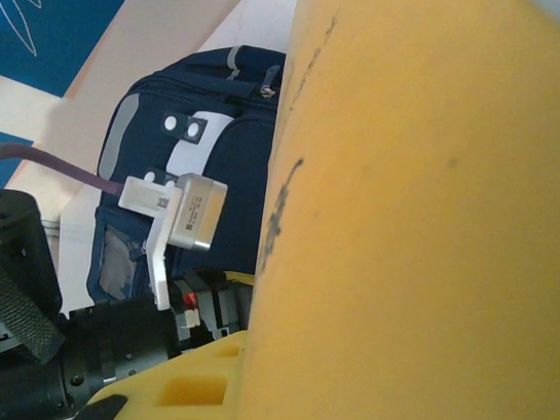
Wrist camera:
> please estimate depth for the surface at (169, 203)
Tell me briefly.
Approximately 8.8 in.
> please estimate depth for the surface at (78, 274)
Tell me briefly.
Approximately 31.2 in.
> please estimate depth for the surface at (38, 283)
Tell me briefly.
Approximately 7.3 in.
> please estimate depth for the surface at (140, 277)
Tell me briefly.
Approximately 16.0 in.
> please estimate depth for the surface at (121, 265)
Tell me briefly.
Approximately 17.4 in.
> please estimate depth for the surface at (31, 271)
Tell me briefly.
Approximately 7.2 in.
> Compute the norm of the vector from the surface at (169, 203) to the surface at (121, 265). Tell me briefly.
approx 10.0 in
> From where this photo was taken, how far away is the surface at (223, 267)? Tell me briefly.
13.6 in, roughly.
